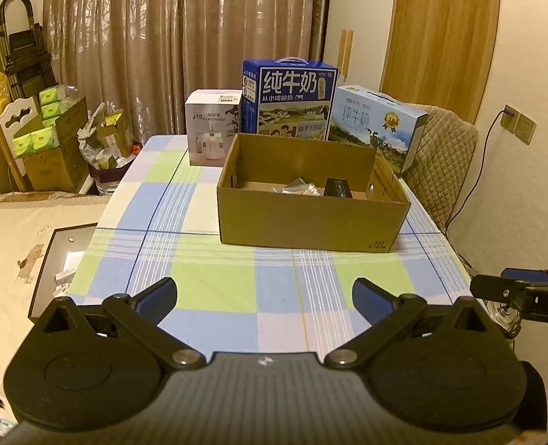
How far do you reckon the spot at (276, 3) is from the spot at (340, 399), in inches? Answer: Approximately 65.2 inches.
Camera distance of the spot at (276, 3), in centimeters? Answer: Approximately 112.3 centimeters.
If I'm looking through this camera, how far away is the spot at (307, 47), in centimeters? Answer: Approximately 128.9 centimeters.
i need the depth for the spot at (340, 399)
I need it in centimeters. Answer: Approximately 4.6 centimeters.
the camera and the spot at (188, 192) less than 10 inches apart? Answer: No.
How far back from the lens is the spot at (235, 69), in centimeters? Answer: Approximately 141.8 centimeters.
